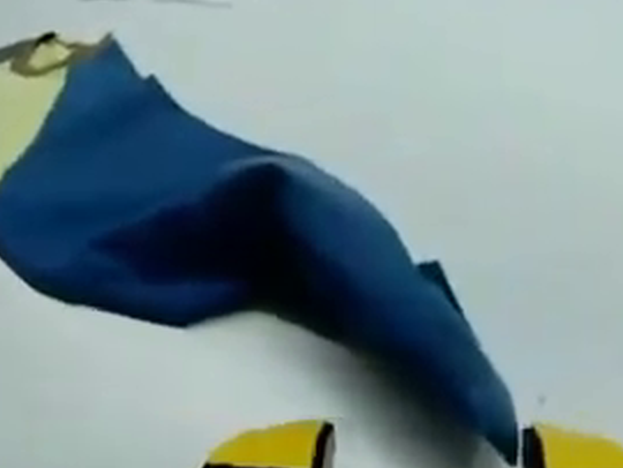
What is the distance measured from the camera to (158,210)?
181 mm

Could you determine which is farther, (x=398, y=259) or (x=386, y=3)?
(x=386, y=3)

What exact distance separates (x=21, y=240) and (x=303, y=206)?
0.148 meters

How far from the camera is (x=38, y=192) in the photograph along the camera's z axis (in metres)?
0.231

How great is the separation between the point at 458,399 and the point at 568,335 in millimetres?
64

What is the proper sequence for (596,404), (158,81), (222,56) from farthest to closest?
(222,56)
(158,81)
(596,404)

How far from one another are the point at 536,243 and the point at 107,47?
35.9 centimetres

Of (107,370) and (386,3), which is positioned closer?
(107,370)

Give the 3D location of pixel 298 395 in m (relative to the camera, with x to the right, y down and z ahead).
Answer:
(-0.005, 0.050, 0.146)

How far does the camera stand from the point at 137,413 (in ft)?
0.470

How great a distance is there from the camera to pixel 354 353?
0.512 feet

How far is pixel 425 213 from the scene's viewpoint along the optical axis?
205mm

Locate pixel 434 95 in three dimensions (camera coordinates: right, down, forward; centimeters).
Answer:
(7.5, -8.6, 28.6)

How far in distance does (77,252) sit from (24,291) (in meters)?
0.031

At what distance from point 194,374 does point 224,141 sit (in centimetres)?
13.9

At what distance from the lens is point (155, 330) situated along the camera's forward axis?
16.8cm

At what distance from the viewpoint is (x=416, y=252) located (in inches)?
7.40

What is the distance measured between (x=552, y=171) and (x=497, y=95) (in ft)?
0.277

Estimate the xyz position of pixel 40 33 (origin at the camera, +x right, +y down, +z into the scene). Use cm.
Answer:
(-32.6, -21.7, 47.0)

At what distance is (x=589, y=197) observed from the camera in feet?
0.671

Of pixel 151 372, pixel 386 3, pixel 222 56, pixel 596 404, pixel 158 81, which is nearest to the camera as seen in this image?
pixel 596 404

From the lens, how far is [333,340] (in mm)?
161

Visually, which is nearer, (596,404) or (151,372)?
(596,404)
